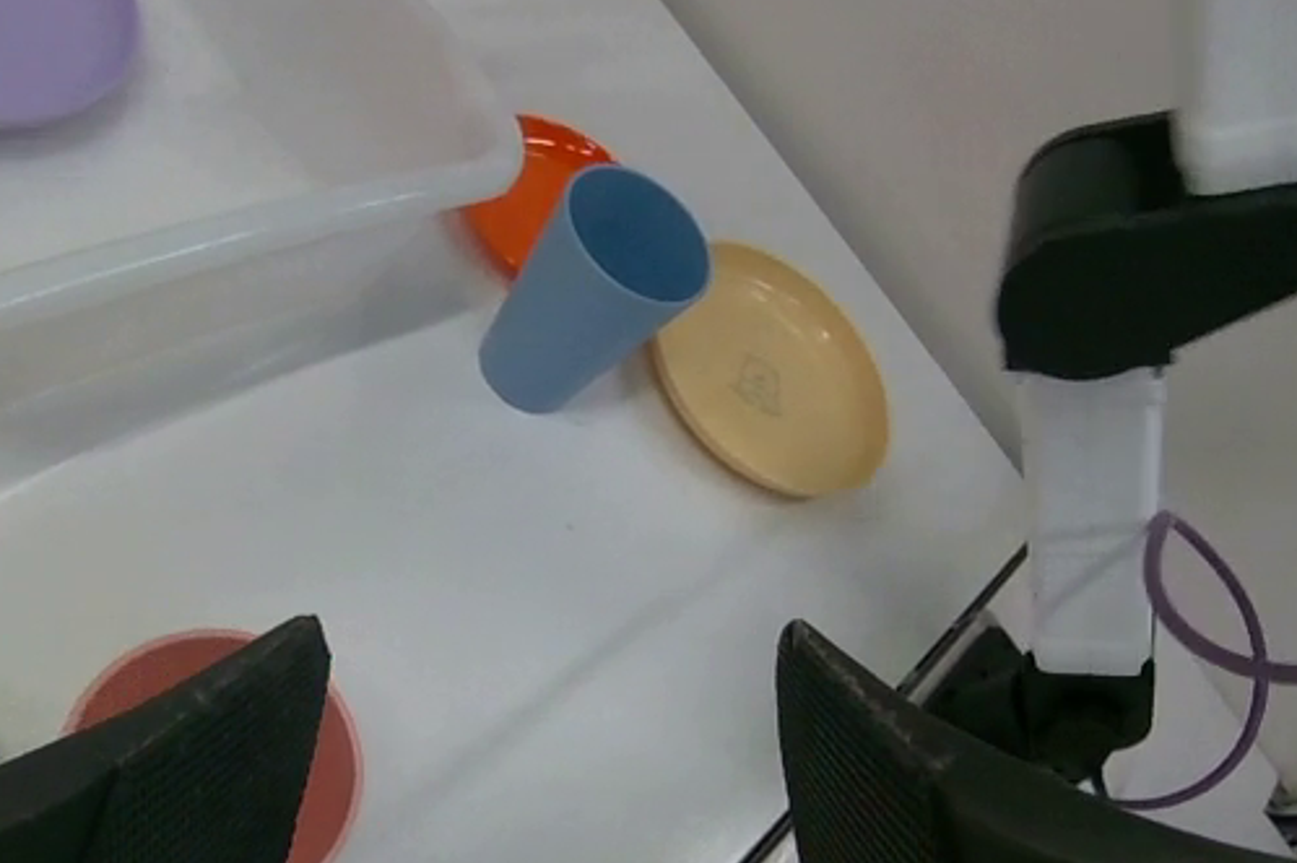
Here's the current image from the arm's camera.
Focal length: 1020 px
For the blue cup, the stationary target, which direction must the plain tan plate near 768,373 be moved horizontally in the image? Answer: left
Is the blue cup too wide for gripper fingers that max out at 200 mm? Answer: Nope
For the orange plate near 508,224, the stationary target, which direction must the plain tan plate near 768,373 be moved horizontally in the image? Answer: left
